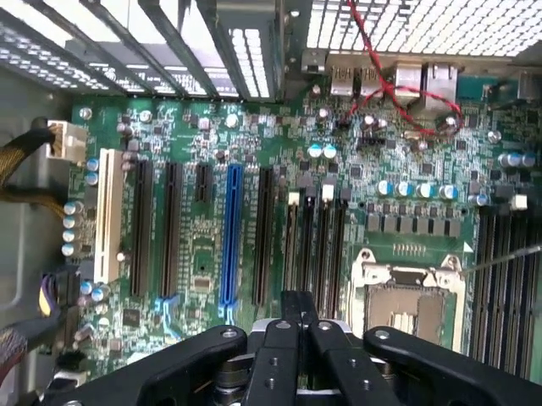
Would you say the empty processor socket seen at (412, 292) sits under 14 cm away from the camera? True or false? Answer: false
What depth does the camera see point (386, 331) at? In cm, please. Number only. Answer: 10.7
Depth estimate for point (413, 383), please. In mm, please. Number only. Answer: 95
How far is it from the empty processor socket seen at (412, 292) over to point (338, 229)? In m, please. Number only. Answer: 0.064
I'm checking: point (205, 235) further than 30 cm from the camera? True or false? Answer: false
